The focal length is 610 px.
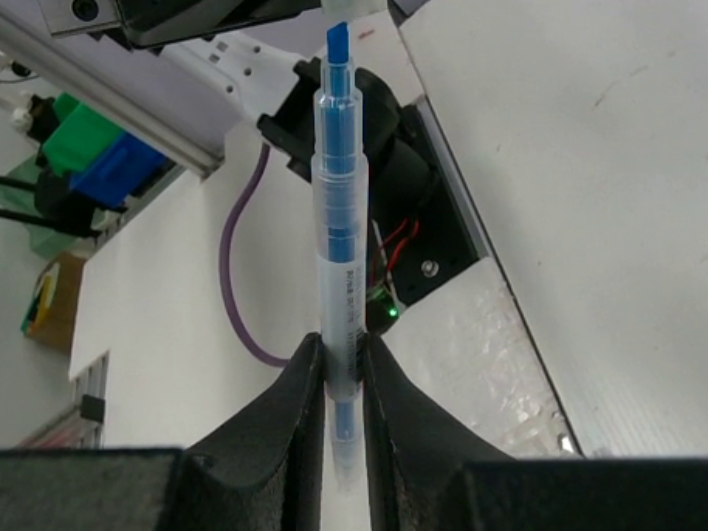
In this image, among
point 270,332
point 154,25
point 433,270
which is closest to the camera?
point 154,25

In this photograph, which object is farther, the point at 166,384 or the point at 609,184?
the point at 166,384

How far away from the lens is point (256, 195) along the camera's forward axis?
27.22 inches

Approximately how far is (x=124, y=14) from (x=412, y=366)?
13.86 inches

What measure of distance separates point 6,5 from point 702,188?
2.121 ft

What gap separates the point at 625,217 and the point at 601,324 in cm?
7.3

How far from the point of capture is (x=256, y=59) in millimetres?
430

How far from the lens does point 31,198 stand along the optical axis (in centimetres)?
203.4

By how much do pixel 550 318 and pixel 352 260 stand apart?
0.306 m

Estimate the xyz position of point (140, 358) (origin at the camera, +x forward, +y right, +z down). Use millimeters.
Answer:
(717, -252, 110)

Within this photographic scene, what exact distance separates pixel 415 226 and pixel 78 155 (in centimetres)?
74.8

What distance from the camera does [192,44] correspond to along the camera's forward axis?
434 mm

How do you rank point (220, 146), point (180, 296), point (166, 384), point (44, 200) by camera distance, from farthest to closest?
point (44, 200) → point (220, 146) → point (180, 296) → point (166, 384)

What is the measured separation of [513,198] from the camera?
0.457m

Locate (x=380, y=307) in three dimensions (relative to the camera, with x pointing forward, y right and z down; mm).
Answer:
(493, 21, 34)

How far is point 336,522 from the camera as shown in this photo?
1.435 ft

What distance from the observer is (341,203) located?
11.2 centimetres

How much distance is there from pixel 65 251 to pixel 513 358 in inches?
100.73

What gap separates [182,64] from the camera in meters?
0.441

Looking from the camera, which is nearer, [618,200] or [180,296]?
[618,200]

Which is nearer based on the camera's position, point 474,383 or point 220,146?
point 474,383

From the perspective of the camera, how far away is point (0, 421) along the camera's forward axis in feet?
7.286

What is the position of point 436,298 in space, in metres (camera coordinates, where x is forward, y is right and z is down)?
(0.459, 0.061, 0.024)
